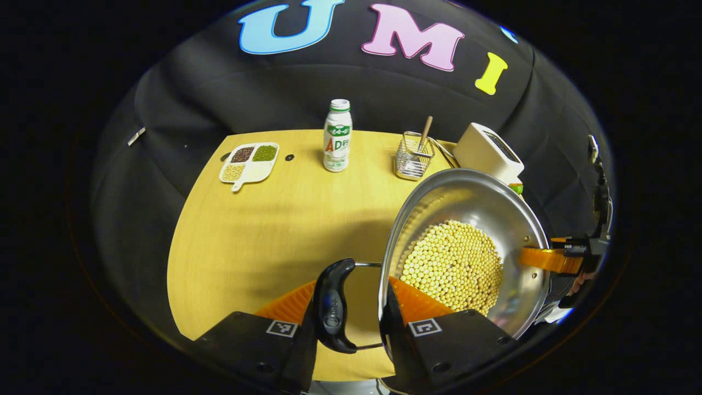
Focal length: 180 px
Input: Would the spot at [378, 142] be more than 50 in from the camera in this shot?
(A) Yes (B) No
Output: B
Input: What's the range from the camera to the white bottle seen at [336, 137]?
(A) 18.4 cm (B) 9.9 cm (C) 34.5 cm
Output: C
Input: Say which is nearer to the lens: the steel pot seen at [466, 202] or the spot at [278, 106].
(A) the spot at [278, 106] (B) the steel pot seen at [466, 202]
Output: B
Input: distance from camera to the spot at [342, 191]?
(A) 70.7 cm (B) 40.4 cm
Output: B
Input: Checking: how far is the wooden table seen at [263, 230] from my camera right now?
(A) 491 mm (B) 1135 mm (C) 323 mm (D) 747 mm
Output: C
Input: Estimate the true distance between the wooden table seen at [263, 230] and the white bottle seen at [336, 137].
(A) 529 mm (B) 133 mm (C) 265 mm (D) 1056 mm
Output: C
